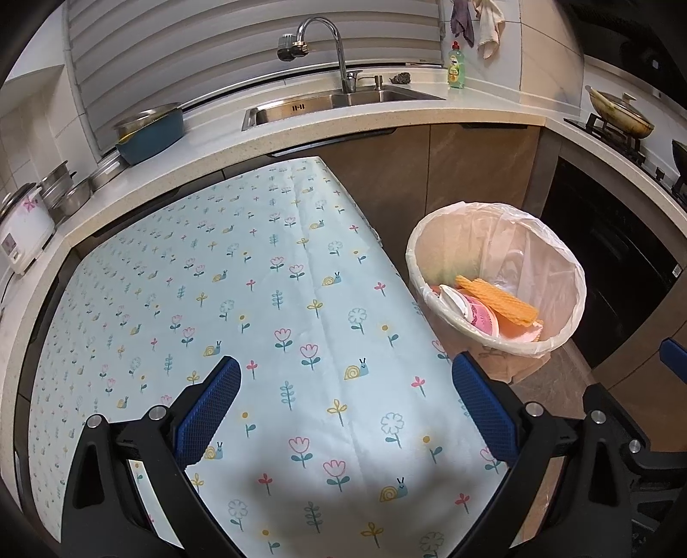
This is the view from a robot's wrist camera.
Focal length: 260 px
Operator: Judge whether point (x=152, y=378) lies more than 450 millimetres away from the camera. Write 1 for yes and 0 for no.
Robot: 0
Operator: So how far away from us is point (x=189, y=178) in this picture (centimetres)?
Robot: 46.4 centimetres
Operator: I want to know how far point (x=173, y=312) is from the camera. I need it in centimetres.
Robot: 25.9 centimetres
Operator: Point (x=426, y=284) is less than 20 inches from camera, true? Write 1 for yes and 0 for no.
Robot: 1
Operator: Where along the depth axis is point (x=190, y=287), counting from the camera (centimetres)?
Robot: 28.3 centimetres
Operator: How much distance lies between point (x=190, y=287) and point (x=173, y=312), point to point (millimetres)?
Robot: 38 millimetres
